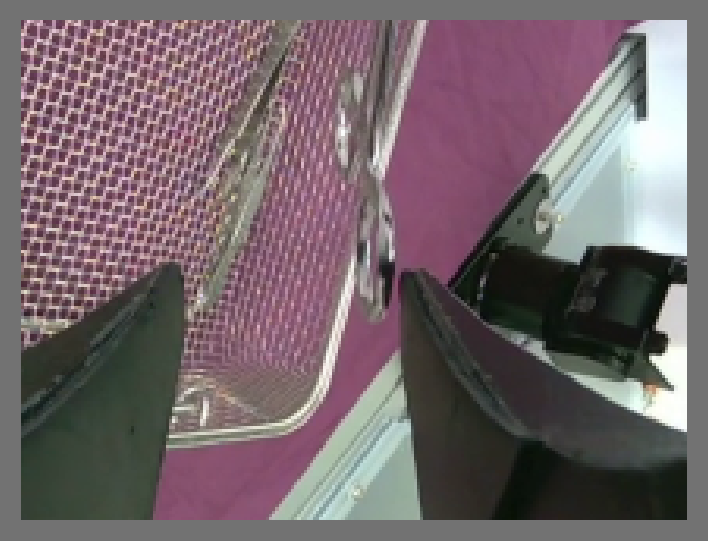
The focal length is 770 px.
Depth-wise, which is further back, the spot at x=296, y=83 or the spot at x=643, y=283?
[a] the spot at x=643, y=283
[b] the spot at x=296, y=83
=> [a] the spot at x=643, y=283
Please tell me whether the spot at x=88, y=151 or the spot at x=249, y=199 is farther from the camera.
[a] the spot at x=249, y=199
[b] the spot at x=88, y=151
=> [a] the spot at x=249, y=199
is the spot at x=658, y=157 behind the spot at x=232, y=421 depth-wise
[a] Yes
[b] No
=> [a] Yes
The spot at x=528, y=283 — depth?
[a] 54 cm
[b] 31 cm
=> [a] 54 cm
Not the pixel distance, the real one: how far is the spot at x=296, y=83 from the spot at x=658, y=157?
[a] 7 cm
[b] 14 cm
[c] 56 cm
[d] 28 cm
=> [c] 56 cm
